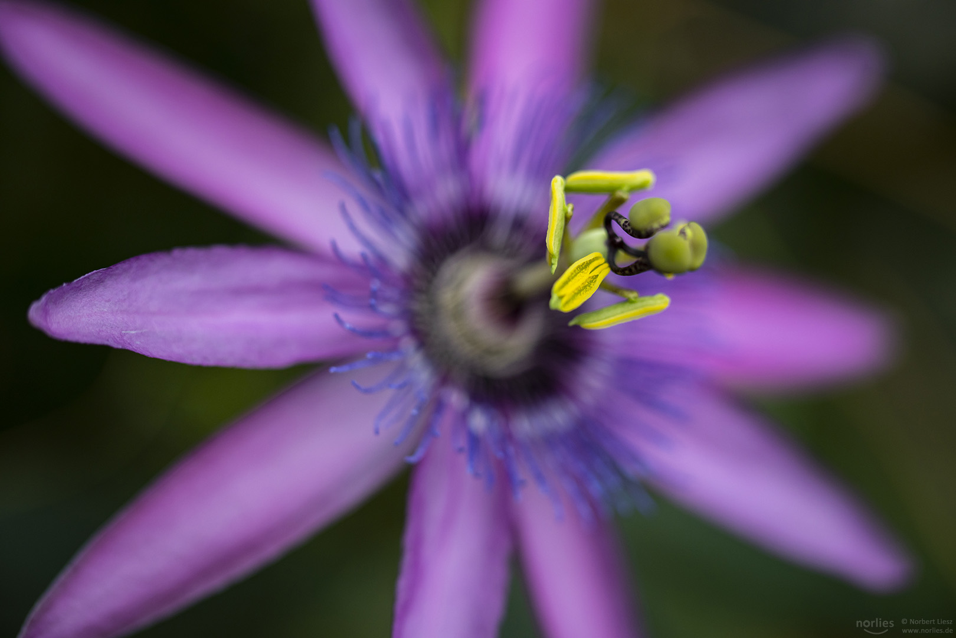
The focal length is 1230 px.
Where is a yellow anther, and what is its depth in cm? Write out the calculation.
Position in the image: (621, 312)
Opposite edges: (568, 324), (669, 300)
Span in the image = √((669 - 568)² + (324 - 300)²) = 104 px
Physical span ≈ 1.1 cm
Distance from the camera = focal length · physical span / span in the image = 1230 · 1.1 / 104 = 13.0 cm
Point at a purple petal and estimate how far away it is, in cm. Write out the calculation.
Position in the image: (208, 306)
Opposite edges: (32, 306), (371, 344)
Span in the image = √((371 - 32)² + (344 - 306)²) = 341 px
Physical span ≈ 3.3 cm
Distance from the camera = focal length · physical span / span in the image = 1230 · 3.3 / 341 = 11.9 cm
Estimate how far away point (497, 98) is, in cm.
15.3
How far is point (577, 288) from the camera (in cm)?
13.1
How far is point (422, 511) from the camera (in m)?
0.126
